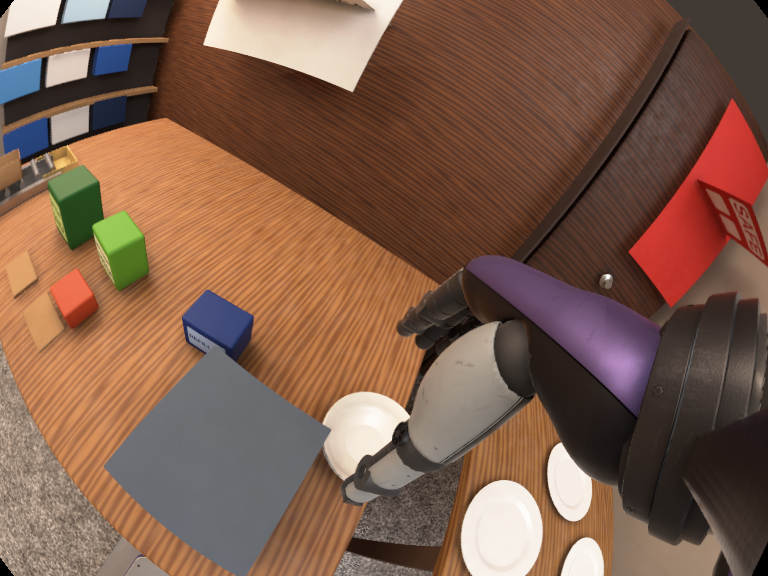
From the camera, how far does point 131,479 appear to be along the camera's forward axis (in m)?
0.19

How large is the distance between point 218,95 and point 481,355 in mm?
1946

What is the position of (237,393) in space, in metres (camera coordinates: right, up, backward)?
(-0.209, -0.151, -0.347)

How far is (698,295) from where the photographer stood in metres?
0.73

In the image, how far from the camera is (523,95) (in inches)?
33.06

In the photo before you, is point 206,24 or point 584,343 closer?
point 584,343

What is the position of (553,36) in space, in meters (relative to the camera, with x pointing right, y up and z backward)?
(0.664, 0.985, -0.646)

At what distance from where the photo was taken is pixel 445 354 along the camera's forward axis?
138mm

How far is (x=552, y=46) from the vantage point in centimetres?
67.4

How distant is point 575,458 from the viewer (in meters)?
0.07

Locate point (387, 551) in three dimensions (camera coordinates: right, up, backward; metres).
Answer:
(0.009, -0.695, -0.516)

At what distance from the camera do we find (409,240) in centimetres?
136.0

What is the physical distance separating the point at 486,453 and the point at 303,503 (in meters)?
0.41

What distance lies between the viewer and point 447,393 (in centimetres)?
12.6

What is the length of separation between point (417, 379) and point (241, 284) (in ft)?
4.11

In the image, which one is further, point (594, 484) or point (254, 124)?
point (254, 124)

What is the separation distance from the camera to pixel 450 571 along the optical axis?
1.046 feet

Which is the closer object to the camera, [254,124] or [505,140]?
[505,140]

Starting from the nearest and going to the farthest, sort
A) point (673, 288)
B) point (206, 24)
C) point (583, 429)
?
point (583, 429) → point (673, 288) → point (206, 24)

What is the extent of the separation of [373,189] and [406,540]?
1651mm

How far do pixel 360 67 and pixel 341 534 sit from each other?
1320 millimetres

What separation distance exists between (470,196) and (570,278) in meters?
0.57

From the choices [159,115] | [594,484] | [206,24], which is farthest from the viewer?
[159,115]
